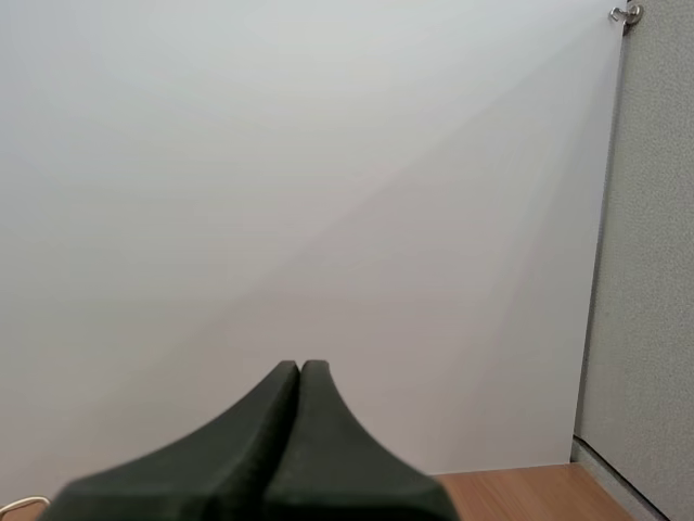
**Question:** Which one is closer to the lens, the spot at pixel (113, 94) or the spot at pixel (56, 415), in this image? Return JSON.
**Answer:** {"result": "spot at pixel (113, 94)"}

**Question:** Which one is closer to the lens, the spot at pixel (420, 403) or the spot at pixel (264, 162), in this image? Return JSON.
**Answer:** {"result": "spot at pixel (264, 162)"}

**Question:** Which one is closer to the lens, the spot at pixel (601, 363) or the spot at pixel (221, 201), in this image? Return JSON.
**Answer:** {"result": "spot at pixel (221, 201)"}

